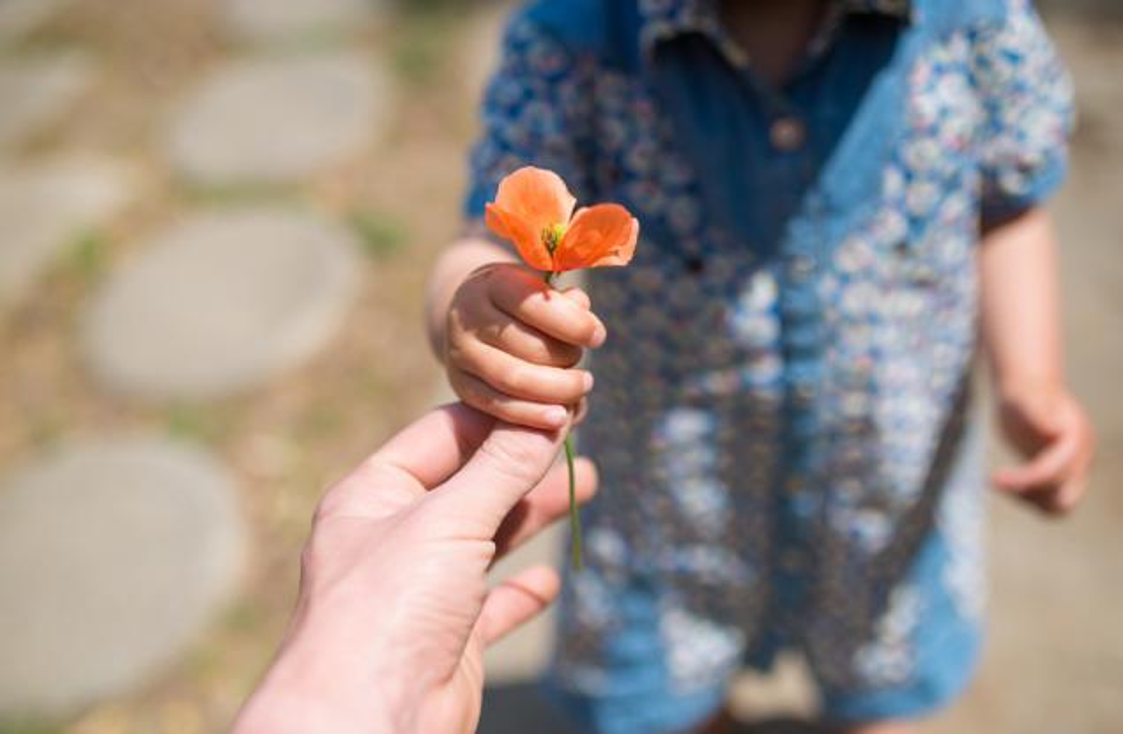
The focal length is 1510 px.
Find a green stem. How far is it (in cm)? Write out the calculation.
Position in the image: (572, 485)
Edge pixels: (550, 273), (579, 570)
Size in the image = √((579 − 550)² + (570 − 273)²) = 298 px
True size ≈ 11.7 cm
Depth = focal length × true size / size in the image = 1510 × 11.7 / 298 = 59.3 cm
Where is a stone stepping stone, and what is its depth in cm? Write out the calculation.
Position in the image: (221, 303)
Edge pixels: (87, 356), (356, 250)
Size in the image = √((356 − 87)² + (356 − 250)²) = 289 px
True size ≈ 27.7 cm
Depth = focal length × true size / size in the image = 1510 × 27.7 / 289 = 144.7 cm
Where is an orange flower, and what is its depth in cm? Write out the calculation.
Position in the image: (557, 225)
Edge pixels: (488, 204), (634, 252)
Size in the image = √((634 − 488)² + (252 − 204)²) = 154 px
True size ≈ 5.4 cm
Depth = focal length × true size / size in the image = 1510 × 5.4 / 154 = 52.9 cm
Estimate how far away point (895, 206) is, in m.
0.727
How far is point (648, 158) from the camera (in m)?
0.720
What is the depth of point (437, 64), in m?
1.785
